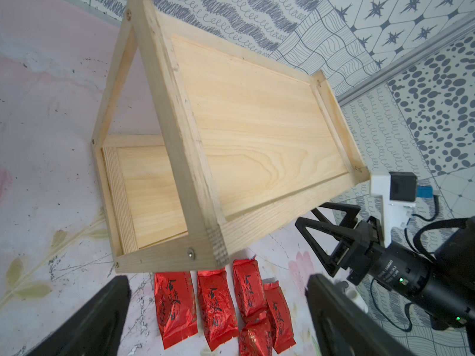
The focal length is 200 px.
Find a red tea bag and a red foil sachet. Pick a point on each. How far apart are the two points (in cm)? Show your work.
Red tea bag: at (175, 304), depth ≈ 27.3 cm
Red foil sachet: at (248, 288), depth ≈ 35.7 cm
Offset in the image plane ≈ 11.6 cm
Depth offset = 35.7 - 27.3 = 8.4 cm
Distance = √(offset in the image plane² + depth offset²) = √(11.6² + 8.4²) = 14.3 cm
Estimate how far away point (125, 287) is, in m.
0.092
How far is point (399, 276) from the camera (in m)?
0.256
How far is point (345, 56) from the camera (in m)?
0.590
